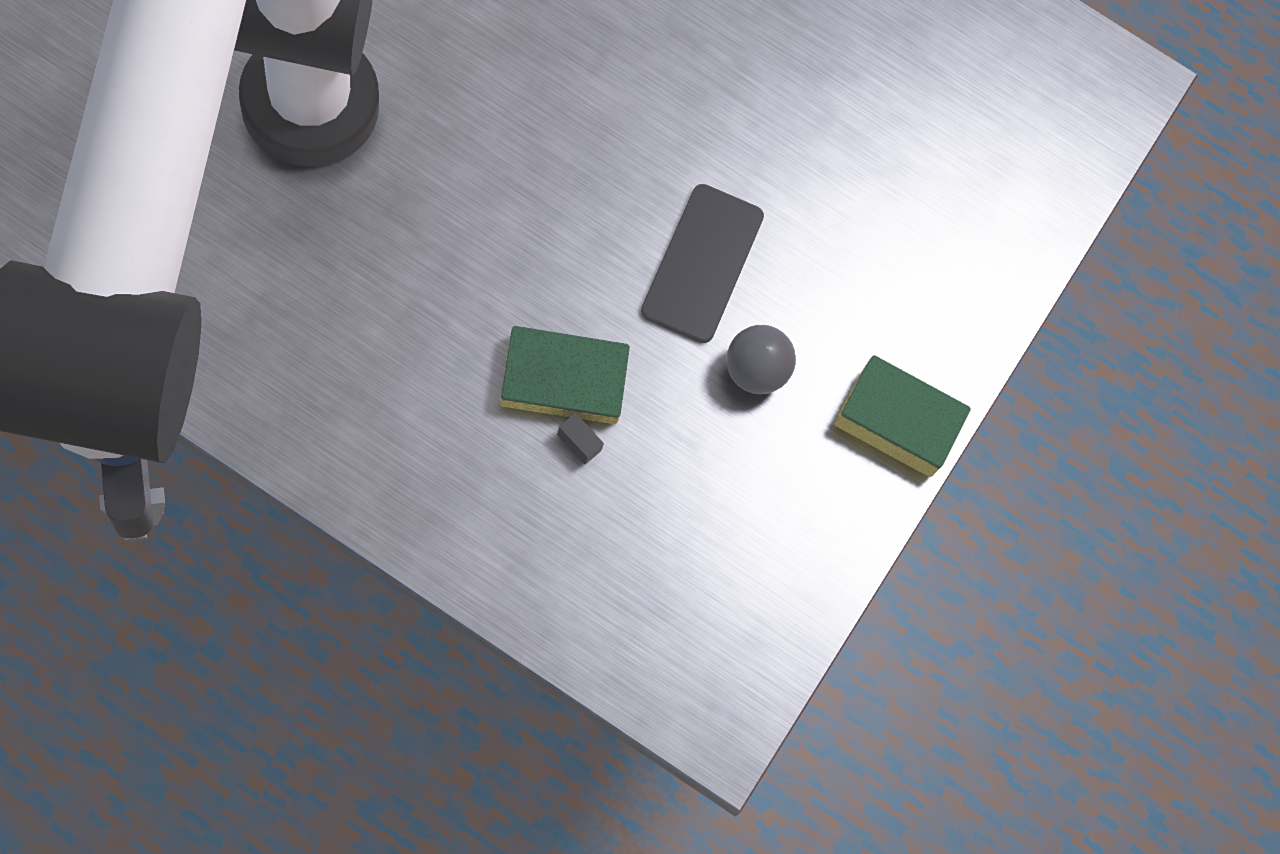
The camera is separated from the block located at x=580, y=438 by 1.8 m.
The scene depth at the ball located at x=761, y=359 is 1.8 m.
Straight-line distance, the ball located at x=761, y=359 to the block located at x=580, y=438: 0.2 m.
